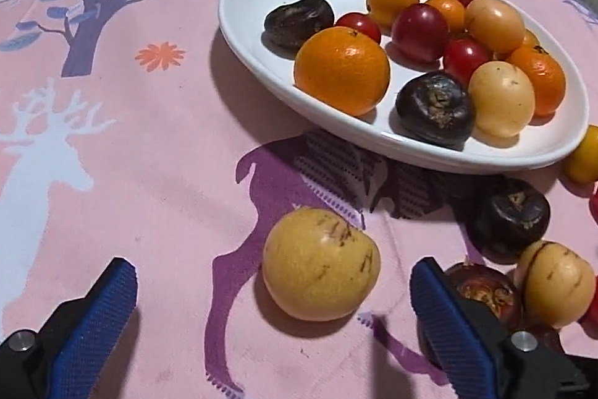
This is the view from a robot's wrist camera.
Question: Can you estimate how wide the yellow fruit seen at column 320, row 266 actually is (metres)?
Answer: 0.039

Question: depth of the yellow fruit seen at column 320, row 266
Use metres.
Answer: 0.114

